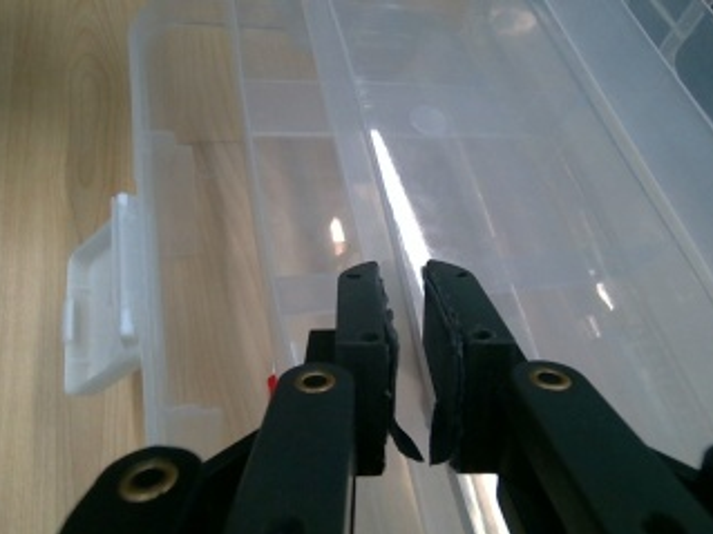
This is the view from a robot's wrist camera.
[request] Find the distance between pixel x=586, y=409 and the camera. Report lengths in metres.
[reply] 0.064
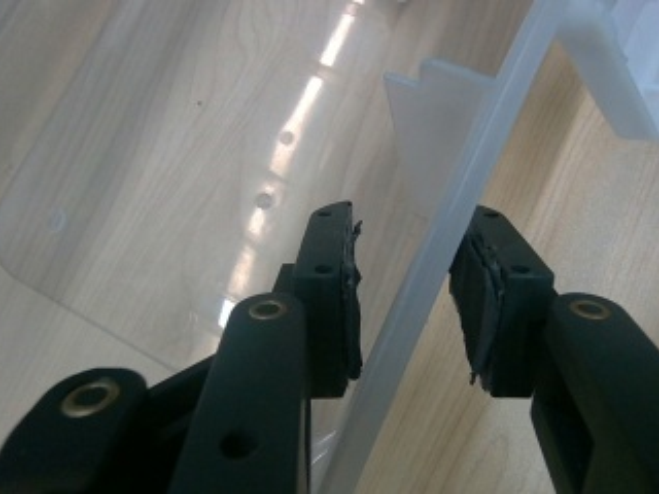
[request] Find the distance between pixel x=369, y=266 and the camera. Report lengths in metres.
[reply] 0.167
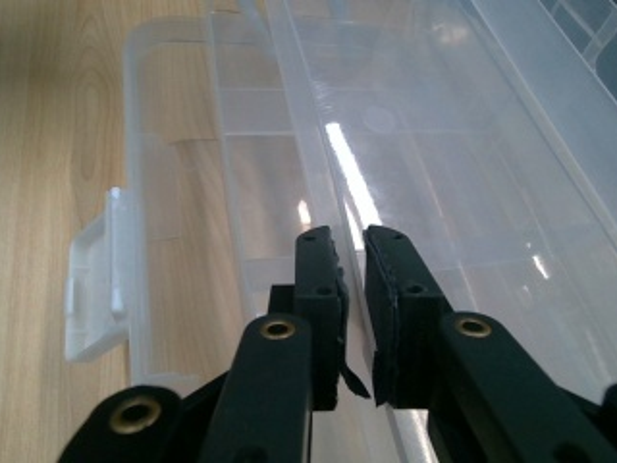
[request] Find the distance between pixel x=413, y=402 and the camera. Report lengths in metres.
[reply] 0.077
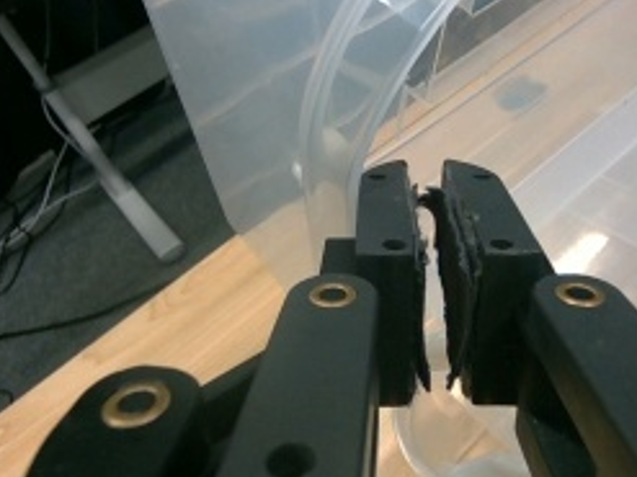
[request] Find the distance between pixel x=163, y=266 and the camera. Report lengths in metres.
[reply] 1.485
